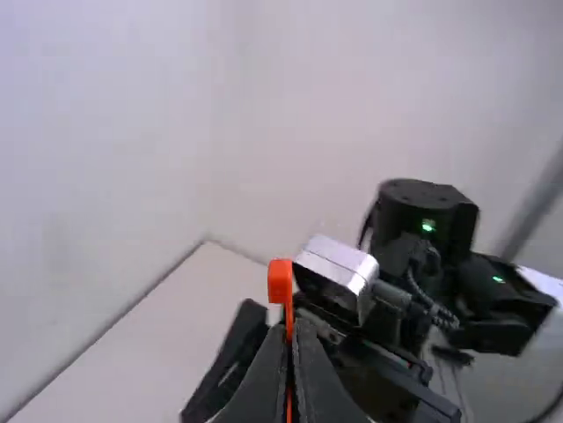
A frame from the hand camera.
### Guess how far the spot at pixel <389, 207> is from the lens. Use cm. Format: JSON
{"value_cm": 24.6}

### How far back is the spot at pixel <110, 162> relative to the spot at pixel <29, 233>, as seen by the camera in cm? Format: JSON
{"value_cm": 10.5}

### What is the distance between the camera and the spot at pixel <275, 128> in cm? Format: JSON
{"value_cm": 93.2}

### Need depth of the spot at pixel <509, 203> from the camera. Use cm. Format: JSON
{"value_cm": 84.6}

